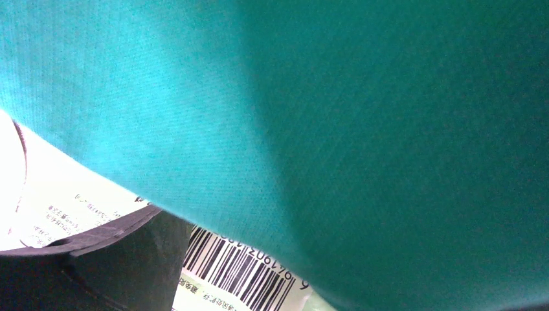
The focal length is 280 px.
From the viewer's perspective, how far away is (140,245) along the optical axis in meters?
0.089

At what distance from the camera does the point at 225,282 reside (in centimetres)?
21.9

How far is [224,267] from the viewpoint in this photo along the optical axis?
0.714 ft

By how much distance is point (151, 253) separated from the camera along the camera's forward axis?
9.7 centimetres

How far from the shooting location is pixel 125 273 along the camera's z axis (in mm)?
81

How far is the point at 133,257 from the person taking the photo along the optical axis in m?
0.085

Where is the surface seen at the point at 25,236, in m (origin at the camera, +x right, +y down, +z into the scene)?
(-0.391, 0.121, 0.431)

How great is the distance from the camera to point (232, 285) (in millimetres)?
216

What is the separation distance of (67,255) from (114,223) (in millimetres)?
37

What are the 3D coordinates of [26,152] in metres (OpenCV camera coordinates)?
(-0.343, -0.008, 0.378)

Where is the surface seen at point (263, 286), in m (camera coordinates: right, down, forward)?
(-0.010, 0.092, 0.200)

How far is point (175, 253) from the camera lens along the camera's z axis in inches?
4.66

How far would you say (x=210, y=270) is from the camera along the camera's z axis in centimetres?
22.5
